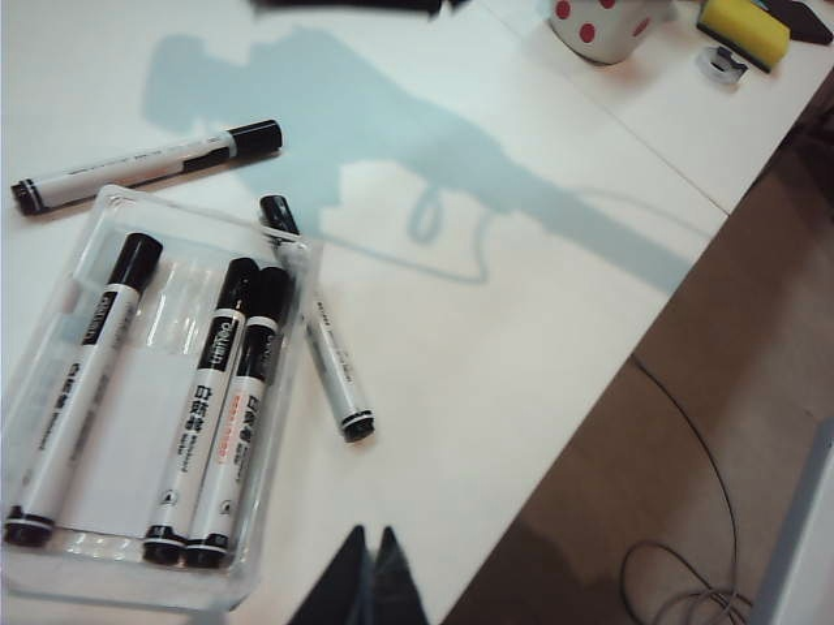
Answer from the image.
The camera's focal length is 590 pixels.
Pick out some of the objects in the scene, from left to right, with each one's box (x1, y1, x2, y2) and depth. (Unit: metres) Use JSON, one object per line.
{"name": "clear plastic tray", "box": [3, 185, 321, 611], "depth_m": 0.231}
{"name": "black and white marker", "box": [4, 233, 163, 547], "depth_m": 0.218}
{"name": "black and white marker", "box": [12, 120, 283, 216], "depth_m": 0.296}
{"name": "black and white marker", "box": [143, 258, 258, 564], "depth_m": 0.229}
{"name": "black and white marker", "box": [185, 267, 291, 568], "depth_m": 0.237}
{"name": "black and white marker", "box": [261, 195, 374, 443], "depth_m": 0.285}
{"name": "yellow sponge eraser", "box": [697, 0, 790, 72], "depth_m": 0.679}

